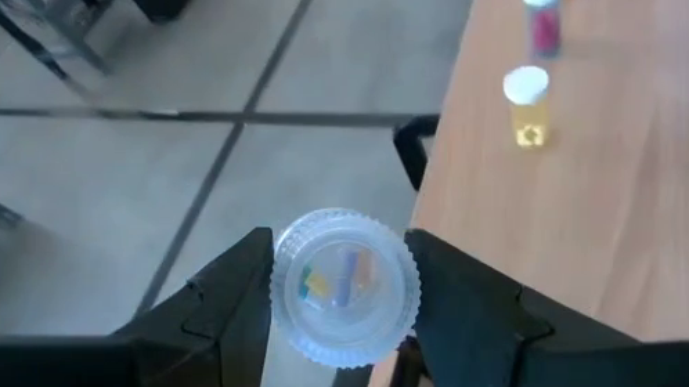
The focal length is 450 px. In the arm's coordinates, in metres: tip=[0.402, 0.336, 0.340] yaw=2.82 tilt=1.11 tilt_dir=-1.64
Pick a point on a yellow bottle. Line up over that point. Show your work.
Yellow bottle: pixel (526, 80)
Spot straight below the gripper: (347, 250)
Error right in the image ≈ 0.078 m
Error up in the image ≈ 0.170 m
Image right, in the arm's axes = (cos(yaw), sin(yaw)) = (cos(2.82), sin(2.82)) = (-0.949, 0.316)
Image up, in the arm's axes = (-sin(yaw), cos(yaw)) = (-0.316, -0.949)
Move = error right * image right + error up * image up = 0.078 * (-0.949, 0.316) + 0.170 * (-0.316, -0.949) = (-0.128, -0.137) m
Goal = tip + move = (0.402, 0.336) + (-0.128, -0.137) = (0.274, 0.199) m
Length of the move = sqrt((-0.128)^2 + (-0.137)^2) = 0.187 m
Lined up to begin with (within 0.02 m)? 0.187 >= 0.02, so no
